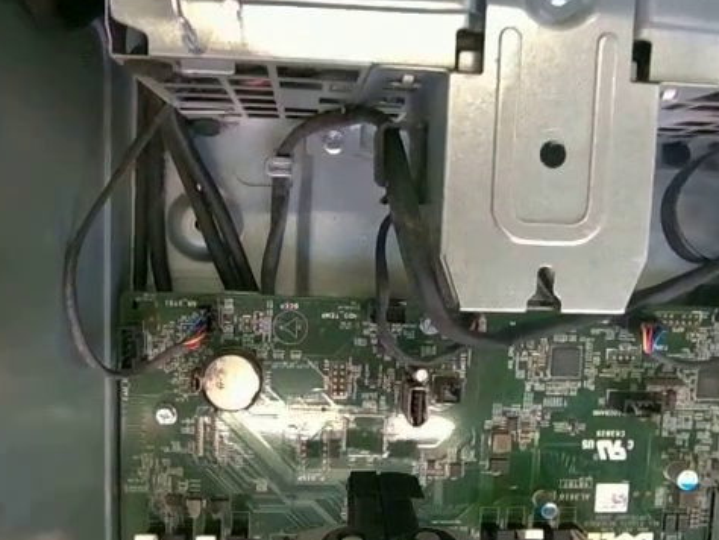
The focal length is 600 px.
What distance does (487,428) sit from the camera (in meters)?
0.228

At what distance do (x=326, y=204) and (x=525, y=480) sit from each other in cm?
13.0

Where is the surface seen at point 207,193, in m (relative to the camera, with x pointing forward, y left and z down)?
(0.217, 0.055, -0.028)

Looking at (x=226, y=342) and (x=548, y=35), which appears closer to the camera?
(x=548, y=35)

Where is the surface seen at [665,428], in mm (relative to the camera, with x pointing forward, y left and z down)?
(234, -118, 61)

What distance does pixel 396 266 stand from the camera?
231mm

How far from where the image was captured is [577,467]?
23.2 centimetres

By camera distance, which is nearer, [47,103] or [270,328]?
[47,103]

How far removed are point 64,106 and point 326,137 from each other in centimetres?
9.1

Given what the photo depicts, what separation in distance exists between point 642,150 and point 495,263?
0.138 ft

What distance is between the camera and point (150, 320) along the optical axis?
0.213 m

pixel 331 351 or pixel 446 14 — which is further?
pixel 331 351

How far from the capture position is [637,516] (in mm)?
236

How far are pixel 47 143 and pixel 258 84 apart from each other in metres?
0.057

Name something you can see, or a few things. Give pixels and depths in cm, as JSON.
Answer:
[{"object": "coin battery", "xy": [228, 378], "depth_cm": 21.1}]

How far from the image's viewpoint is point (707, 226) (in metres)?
0.241

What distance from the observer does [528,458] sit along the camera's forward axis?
0.755 feet

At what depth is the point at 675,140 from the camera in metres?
0.232
